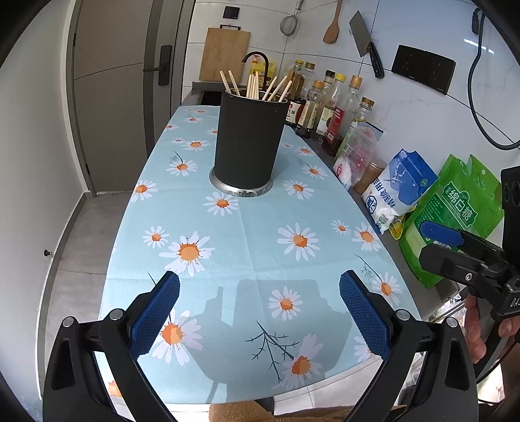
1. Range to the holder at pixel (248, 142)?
It's roughly 27.7 centimetres from the lens.
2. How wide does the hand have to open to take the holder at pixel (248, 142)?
The holder at pixel (248, 142): about 9.8 centimetres.
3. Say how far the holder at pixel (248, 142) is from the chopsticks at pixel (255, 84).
Around 12.0 centimetres.
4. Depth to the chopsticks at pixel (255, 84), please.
Somewhere near 29.0 centimetres.
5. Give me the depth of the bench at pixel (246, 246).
Approximately 26.2 centimetres.
